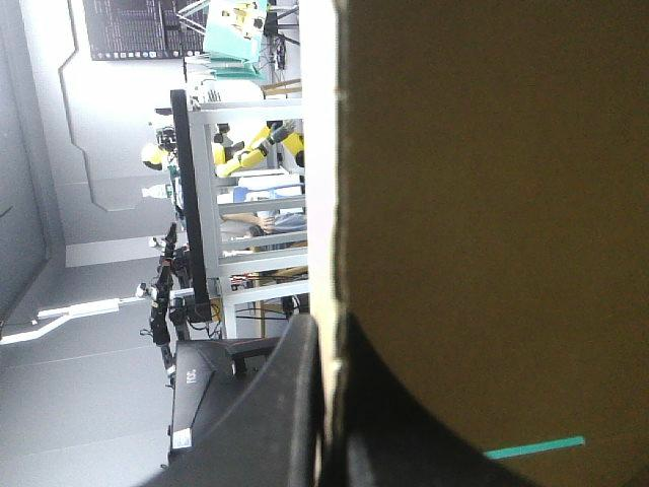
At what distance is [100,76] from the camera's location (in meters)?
4.801

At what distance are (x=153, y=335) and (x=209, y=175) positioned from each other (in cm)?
69.0

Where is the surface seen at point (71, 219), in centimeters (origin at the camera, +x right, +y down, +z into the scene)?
(-256.8, 1.2, 521.8)

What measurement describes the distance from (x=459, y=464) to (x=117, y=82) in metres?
5.342

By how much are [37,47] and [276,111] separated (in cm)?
394.7

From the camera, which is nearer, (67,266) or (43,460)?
(43,460)

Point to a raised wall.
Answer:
(488,203)

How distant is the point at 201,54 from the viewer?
310.3cm

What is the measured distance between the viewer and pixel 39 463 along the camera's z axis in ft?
10.360

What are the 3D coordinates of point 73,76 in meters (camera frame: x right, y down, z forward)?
(-2.316, -1.334, 4.753)

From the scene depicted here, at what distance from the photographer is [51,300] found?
471.5 cm

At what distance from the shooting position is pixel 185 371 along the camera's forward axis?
1.591 m

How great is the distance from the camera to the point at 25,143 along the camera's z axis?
4.844 m

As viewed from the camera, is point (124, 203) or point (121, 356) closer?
point (121, 356)

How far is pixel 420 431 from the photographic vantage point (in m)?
0.070

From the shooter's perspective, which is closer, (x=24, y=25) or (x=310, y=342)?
(x=310, y=342)

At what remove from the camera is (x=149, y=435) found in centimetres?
336.2

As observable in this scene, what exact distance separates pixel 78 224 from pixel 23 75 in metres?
1.521
